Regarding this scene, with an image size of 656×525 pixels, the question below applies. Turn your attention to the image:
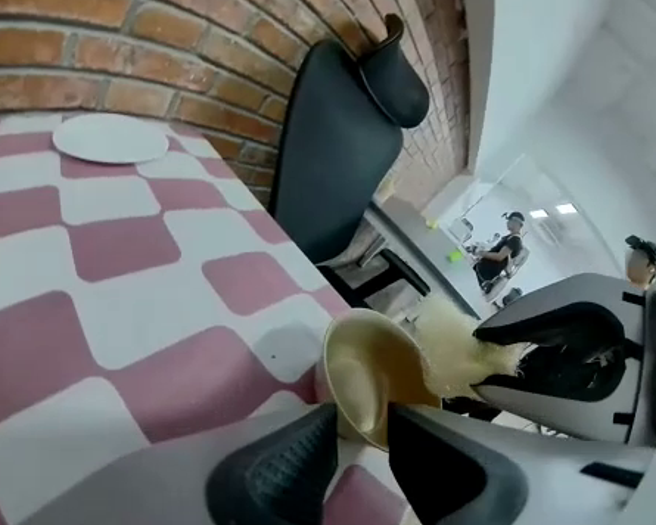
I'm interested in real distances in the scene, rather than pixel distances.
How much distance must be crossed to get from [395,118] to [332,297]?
577 mm

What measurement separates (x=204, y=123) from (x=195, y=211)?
0.289 meters

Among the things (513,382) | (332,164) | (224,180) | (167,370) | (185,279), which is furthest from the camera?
(332,164)

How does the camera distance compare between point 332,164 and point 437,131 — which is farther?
point 437,131

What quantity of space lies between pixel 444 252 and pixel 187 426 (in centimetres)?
126.3

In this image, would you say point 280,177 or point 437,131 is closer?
point 280,177

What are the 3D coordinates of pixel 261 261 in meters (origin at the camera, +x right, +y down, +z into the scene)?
(-0.069, -0.001, 0.235)

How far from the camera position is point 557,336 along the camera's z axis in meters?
0.095

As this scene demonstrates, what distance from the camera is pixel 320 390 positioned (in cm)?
13.7

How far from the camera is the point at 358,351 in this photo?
18.7cm

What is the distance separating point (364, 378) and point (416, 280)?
0.675 metres

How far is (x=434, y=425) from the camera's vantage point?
0.222 feet

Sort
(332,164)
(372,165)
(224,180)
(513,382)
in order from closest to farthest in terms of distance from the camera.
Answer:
(513,382) → (224,180) → (332,164) → (372,165)

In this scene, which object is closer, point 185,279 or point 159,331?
point 159,331

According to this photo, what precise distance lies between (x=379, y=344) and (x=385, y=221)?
2.360 ft

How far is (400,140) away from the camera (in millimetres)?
699

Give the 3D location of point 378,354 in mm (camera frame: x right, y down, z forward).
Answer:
(44, 84, 189)

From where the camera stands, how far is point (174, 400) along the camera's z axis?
0.104m

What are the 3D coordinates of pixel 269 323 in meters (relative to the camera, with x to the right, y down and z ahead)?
(-0.050, 0.050, 0.183)

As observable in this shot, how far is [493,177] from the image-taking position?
2.092 meters

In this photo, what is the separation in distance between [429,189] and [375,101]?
65.66 inches

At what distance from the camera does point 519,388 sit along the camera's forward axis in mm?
83

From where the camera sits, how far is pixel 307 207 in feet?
1.702
